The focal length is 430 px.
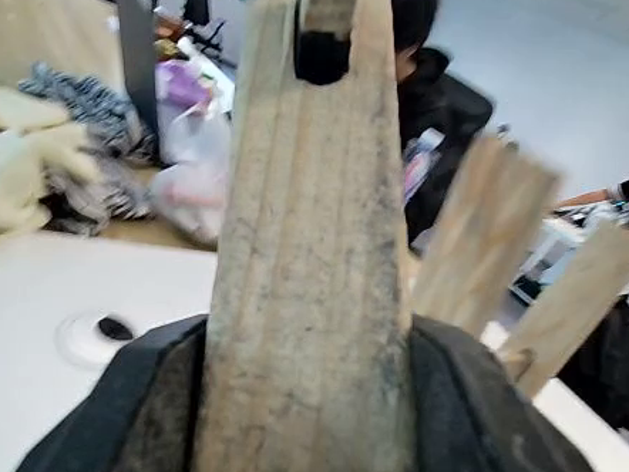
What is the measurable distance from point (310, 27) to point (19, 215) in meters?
0.36

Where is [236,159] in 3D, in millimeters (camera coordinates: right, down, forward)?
(-18, -17, 99)

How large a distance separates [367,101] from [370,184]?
21mm

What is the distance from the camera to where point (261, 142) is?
100 millimetres

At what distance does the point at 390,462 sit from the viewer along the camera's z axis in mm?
74

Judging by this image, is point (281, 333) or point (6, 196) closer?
point (281, 333)

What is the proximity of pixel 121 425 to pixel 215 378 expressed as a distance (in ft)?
0.08

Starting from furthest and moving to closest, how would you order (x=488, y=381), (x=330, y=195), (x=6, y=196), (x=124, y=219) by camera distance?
(x=124, y=219)
(x=6, y=196)
(x=330, y=195)
(x=488, y=381)

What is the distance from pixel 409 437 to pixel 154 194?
490mm

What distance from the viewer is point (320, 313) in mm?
84

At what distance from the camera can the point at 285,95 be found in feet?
0.34

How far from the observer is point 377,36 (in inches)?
4.40

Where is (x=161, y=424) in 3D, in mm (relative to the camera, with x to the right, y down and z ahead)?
(-24, 30, 64)

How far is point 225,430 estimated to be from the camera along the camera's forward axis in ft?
0.24

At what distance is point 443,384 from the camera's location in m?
0.07

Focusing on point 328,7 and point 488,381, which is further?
point 328,7

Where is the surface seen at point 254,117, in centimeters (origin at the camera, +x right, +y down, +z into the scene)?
(-1.4, -2.7, 10.2)

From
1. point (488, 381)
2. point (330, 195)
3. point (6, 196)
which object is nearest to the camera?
point (488, 381)

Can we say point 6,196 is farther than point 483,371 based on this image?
Yes

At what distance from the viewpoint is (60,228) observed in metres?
0.41

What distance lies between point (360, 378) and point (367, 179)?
0.04 m

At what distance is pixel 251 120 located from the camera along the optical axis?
0.10m
